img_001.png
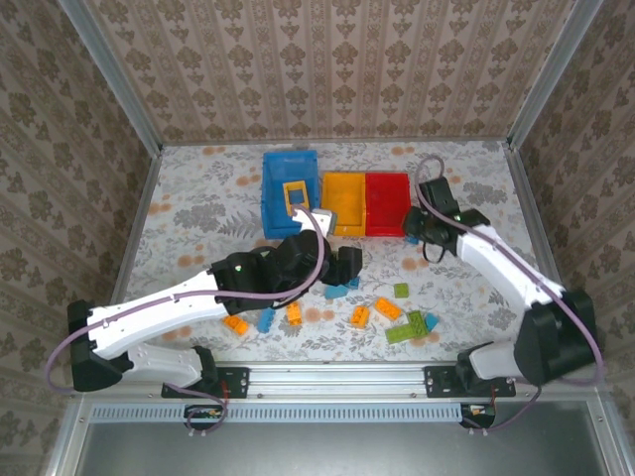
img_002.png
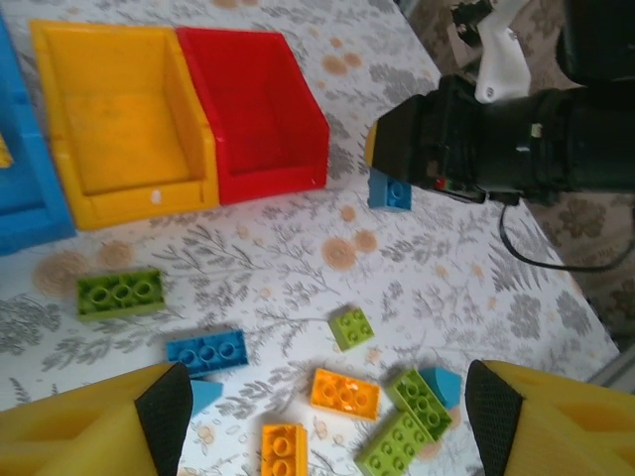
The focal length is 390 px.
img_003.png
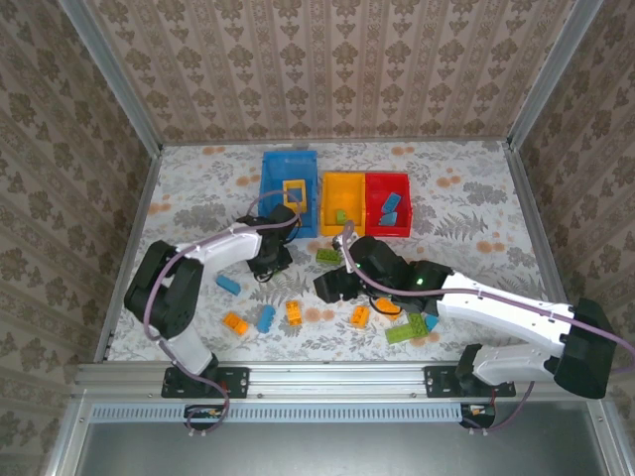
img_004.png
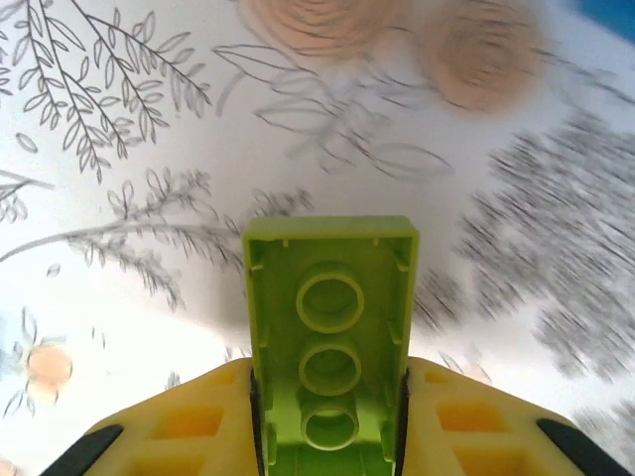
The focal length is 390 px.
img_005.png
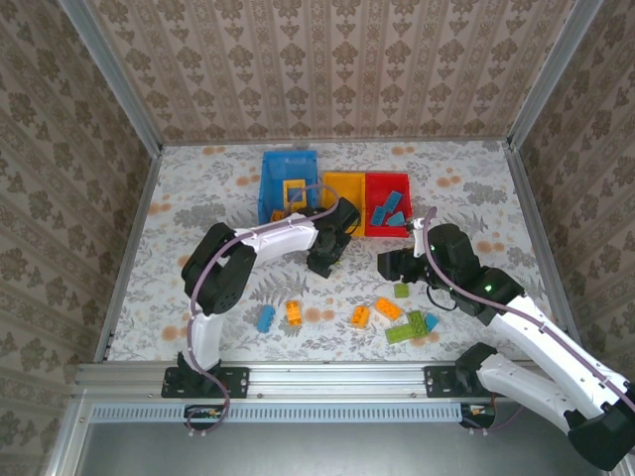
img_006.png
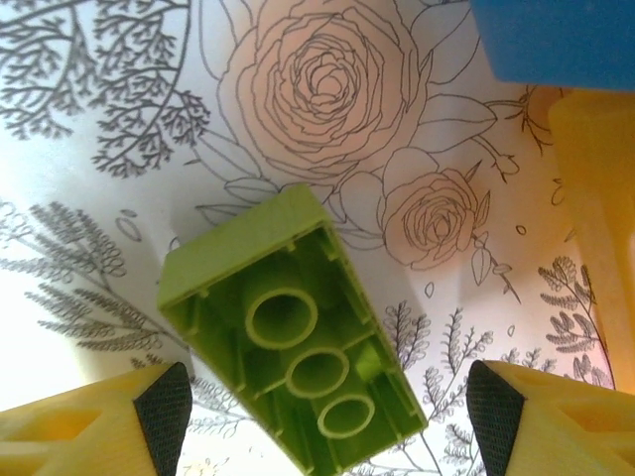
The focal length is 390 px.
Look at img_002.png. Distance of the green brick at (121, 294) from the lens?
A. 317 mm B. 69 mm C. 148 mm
A
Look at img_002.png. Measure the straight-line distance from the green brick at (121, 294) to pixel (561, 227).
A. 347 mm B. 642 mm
B
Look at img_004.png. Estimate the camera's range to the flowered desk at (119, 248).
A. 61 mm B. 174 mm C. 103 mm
C
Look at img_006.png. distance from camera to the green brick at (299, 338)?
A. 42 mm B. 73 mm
B
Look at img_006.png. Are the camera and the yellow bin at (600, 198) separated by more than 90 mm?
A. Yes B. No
B
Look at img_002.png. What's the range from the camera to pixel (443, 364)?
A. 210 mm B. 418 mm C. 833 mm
B
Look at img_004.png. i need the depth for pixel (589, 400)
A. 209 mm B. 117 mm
B
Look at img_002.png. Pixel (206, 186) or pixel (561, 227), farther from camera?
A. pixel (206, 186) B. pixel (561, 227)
B
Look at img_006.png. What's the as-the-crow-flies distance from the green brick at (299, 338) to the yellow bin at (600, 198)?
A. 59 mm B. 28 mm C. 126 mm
A
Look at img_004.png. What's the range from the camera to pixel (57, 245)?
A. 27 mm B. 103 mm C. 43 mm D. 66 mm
B
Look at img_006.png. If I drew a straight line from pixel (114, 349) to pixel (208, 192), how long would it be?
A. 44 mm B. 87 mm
A
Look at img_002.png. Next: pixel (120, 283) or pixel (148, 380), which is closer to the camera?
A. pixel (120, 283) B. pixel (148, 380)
B
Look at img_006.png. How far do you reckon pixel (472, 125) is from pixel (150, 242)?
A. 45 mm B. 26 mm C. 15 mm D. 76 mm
D
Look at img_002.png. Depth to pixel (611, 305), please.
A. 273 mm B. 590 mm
B
